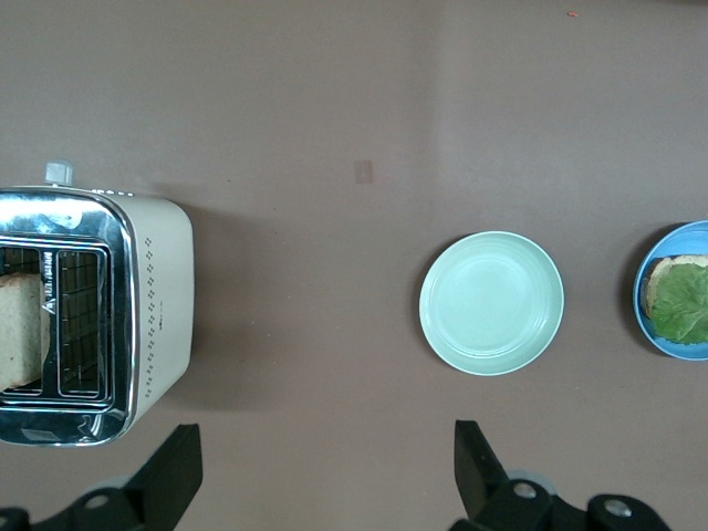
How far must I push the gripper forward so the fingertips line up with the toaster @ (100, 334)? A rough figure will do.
About 23 centimeters along the axis.
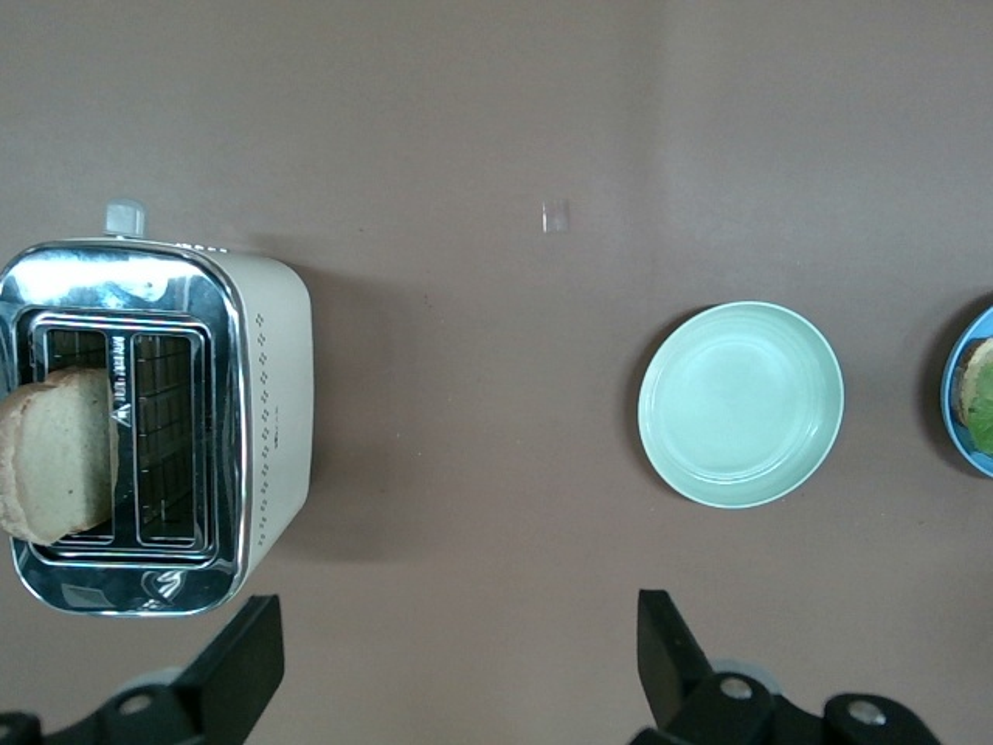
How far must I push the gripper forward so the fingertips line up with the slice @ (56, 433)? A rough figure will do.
About 19 centimeters along the axis.
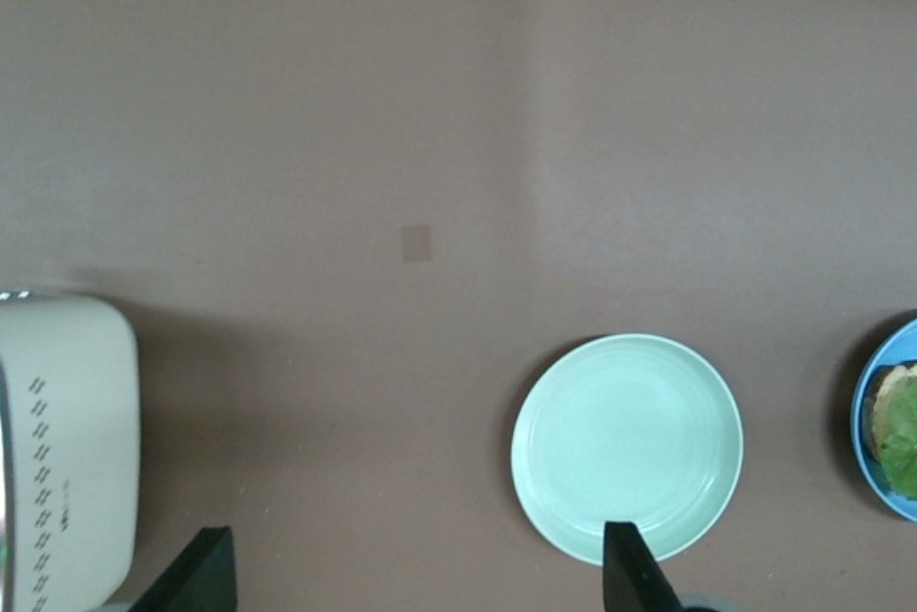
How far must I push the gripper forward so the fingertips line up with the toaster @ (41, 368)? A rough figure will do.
About 20 centimeters along the axis.
